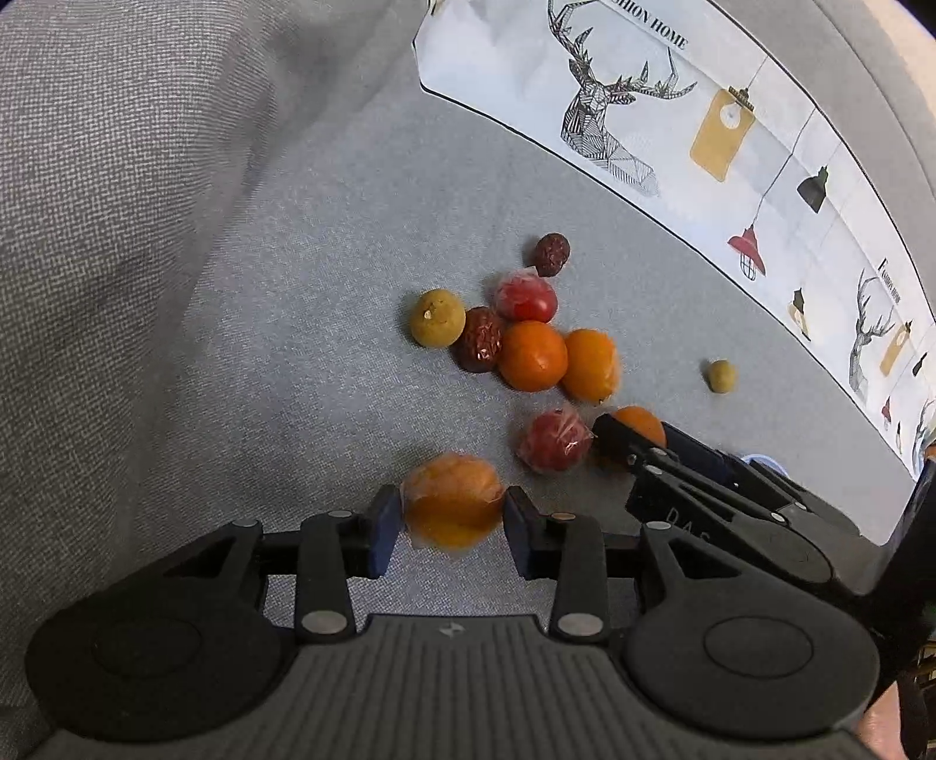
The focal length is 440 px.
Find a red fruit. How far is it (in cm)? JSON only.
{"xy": [525, 296], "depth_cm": 22.4}
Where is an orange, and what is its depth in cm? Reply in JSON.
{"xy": [534, 360], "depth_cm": 21.0}
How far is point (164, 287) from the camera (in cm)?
8.7
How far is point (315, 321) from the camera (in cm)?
19.2
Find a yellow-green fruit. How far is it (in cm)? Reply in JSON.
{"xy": [437, 320], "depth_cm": 19.8}
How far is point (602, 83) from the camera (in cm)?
35.6
